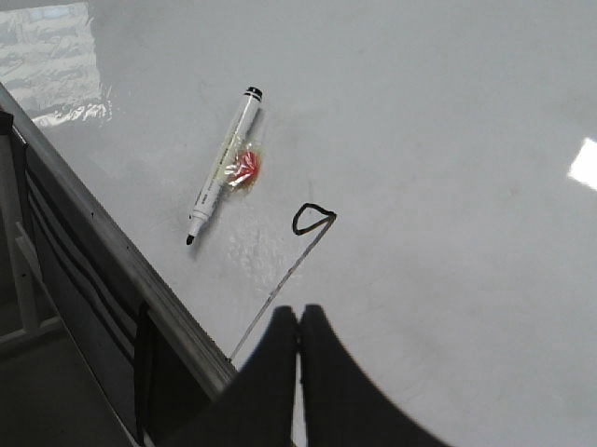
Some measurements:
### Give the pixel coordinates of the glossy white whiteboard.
(448, 141)

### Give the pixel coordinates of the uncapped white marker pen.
(222, 167)

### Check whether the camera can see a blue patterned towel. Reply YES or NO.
NO.

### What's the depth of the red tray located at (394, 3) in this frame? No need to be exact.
Not found.

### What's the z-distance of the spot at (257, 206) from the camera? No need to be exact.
Around 0.36 m.

